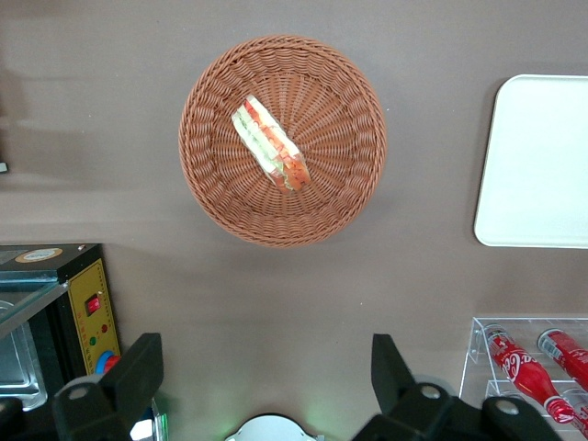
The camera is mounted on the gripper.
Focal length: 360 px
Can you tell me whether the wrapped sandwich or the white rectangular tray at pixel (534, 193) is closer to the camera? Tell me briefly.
Going with the wrapped sandwich.
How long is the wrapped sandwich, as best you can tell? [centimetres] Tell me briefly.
Approximately 14.5 centimetres.
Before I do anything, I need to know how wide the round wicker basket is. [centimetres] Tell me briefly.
29.0 centimetres, roughly.
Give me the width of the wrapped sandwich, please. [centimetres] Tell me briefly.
It measures about 4.7 centimetres.
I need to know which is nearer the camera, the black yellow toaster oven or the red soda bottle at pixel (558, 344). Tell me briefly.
The black yellow toaster oven is nearer the lens.
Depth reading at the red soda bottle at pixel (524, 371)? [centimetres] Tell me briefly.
It's 52.9 centimetres away.
